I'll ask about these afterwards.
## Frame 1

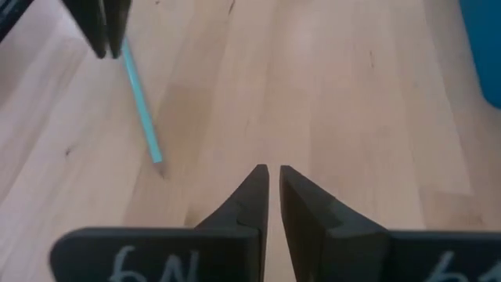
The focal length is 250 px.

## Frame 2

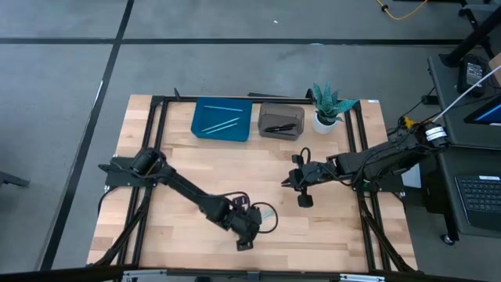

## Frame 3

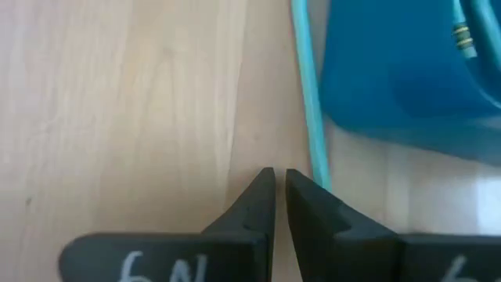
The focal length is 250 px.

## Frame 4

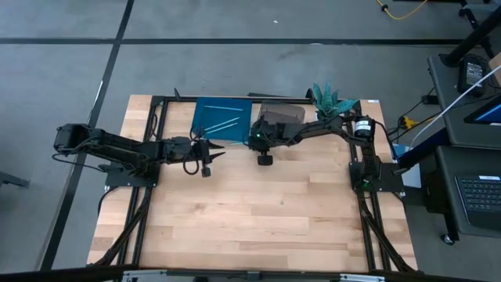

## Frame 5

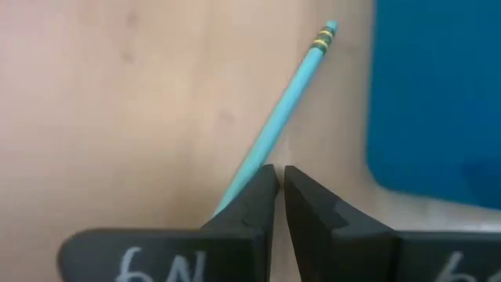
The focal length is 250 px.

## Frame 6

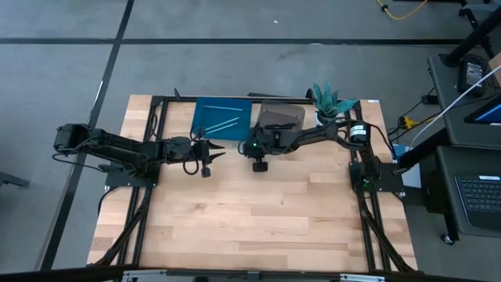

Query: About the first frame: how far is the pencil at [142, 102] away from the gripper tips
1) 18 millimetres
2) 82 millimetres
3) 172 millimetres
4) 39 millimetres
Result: 3) 172 millimetres
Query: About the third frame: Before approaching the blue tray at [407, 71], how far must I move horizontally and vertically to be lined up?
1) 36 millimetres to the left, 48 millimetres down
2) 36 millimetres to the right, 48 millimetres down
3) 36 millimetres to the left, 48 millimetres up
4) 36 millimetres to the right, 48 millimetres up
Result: 4) 36 millimetres to the right, 48 millimetres up
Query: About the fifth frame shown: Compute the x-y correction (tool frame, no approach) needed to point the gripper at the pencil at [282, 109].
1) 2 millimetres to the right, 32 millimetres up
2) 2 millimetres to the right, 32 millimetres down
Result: 1) 2 millimetres to the right, 32 millimetres up
